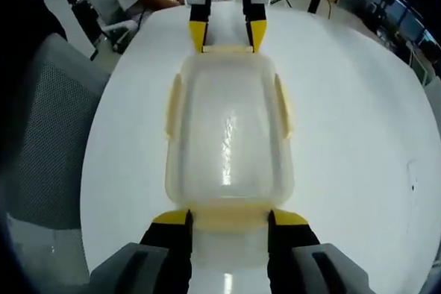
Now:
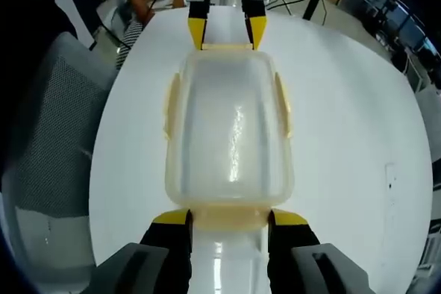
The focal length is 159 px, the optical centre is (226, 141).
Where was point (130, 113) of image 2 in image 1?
[124, 116]
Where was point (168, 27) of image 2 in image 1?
[166, 26]
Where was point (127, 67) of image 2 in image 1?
[121, 68]
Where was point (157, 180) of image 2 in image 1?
[154, 194]
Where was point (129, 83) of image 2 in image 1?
[123, 84]
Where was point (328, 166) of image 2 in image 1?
[352, 169]
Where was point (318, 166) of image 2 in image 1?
[342, 170]
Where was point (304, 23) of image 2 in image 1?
[309, 17]
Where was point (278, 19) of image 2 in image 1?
[282, 13]
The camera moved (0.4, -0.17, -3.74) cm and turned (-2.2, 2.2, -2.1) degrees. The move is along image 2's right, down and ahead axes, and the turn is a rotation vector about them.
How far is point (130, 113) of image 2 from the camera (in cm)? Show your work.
Same point in image 1: (124, 116)
Lens distortion: too large to triangulate
Estimated depth ~ 21.9 cm
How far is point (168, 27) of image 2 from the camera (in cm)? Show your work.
Same point in image 1: (166, 26)
Lens distortion: too large to triangulate
Estimated depth ~ 29.2 cm
